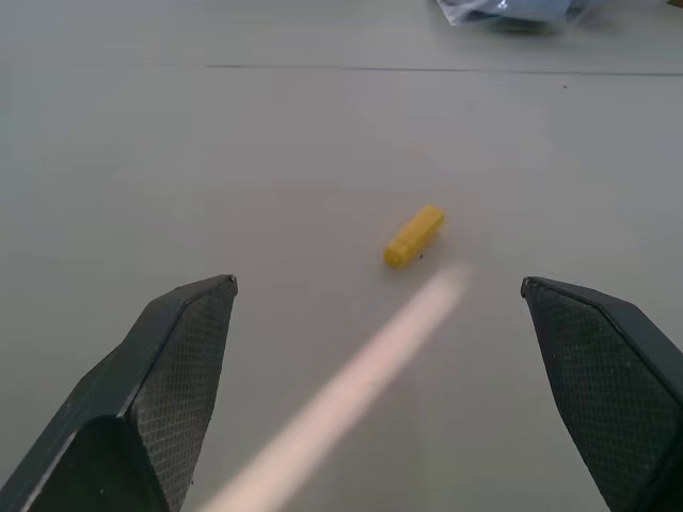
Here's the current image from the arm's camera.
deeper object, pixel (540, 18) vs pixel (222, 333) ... Pixel (540, 18).
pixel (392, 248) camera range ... 6.8 inches.
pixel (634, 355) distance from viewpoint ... 2.5 inches.
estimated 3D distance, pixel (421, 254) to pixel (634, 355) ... 4.7 inches.
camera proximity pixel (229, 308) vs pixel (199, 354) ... Pixel (199, 354).
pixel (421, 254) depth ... 7.2 inches.
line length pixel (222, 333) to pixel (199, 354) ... 0.6 inches.
